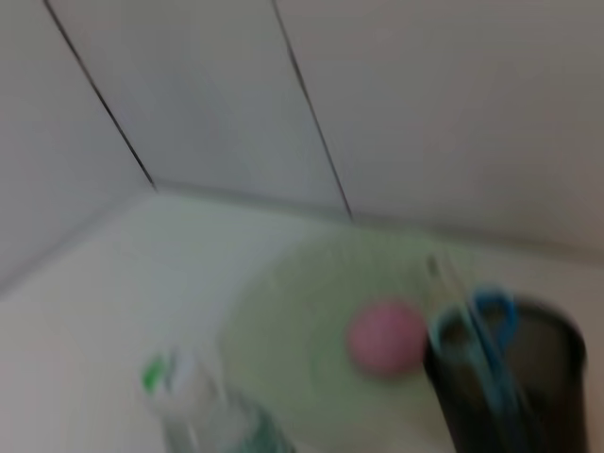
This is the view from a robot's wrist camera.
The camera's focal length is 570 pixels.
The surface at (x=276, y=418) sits 0.434m from the camera.
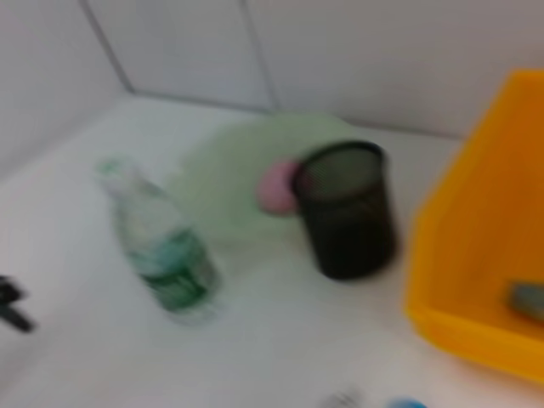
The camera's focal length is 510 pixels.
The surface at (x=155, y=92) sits 0.928m from the camera.
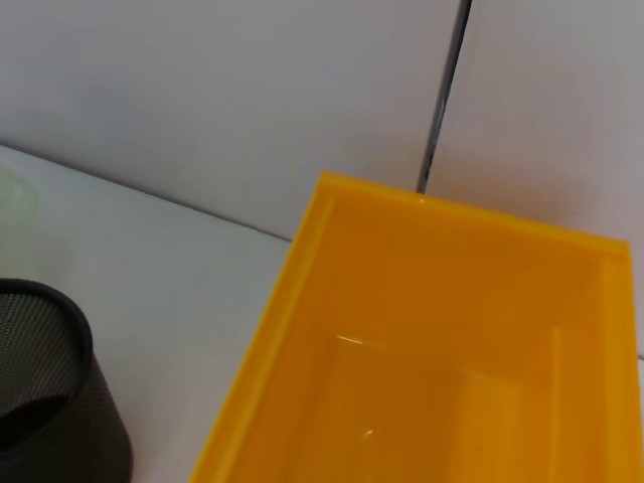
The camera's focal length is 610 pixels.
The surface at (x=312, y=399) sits 0.342m from the camera.
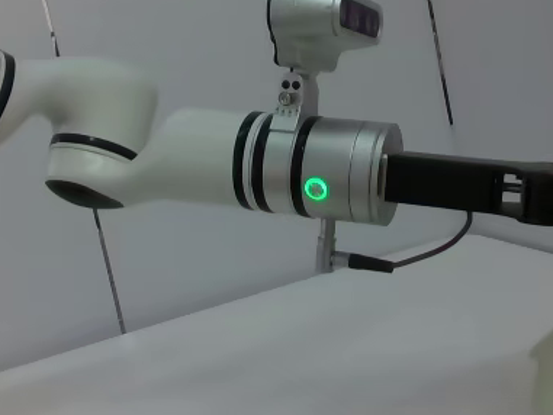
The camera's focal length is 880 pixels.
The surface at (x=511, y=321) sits 0.724m from the camera.
